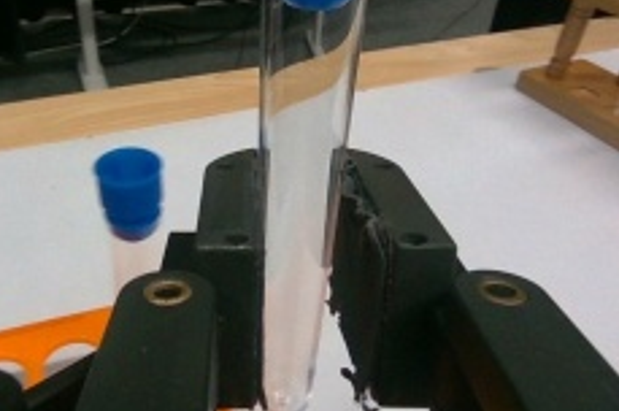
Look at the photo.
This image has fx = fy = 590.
The width of the blue cap at [131, 166] is 14mm.
From the lens, the blue cap at [131, 166] is about 142mm away.
Measured end to end, the blue cap at [131, 166] is approximately 22mm.
